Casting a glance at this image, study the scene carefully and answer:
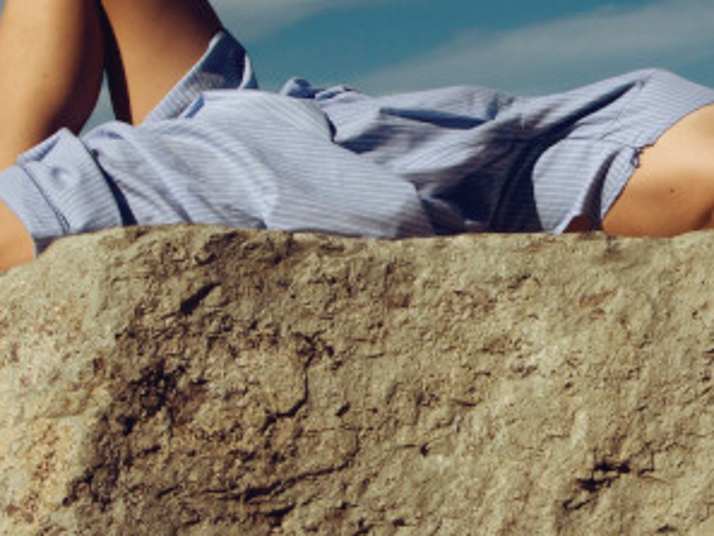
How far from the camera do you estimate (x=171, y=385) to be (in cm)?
256

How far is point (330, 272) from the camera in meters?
2.61

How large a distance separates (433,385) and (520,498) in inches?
10.2

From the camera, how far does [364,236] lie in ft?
9.40

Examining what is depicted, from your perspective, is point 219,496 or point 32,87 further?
point 32,87

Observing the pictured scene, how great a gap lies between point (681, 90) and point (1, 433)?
1.68 meters

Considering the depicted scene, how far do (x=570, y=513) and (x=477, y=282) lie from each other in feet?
1.49

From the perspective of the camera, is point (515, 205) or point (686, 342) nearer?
point (686, 342)

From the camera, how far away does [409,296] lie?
8.55 ft

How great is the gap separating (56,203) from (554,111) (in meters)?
1.12

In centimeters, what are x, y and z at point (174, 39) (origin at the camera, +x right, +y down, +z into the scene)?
(-42, -53, 340)

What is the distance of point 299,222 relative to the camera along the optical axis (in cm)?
284

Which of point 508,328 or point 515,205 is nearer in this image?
point 508,328

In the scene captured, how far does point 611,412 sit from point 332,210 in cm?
71

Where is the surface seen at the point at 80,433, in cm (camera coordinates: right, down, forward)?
(-47, 29, 251)

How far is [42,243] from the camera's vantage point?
2809 mm

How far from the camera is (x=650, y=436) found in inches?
99.7

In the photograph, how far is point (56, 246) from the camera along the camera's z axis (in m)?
2.70

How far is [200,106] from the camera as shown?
3318mm

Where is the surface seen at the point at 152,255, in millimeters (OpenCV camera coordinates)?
(-357, -20, 2575)

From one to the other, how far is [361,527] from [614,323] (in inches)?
23.1
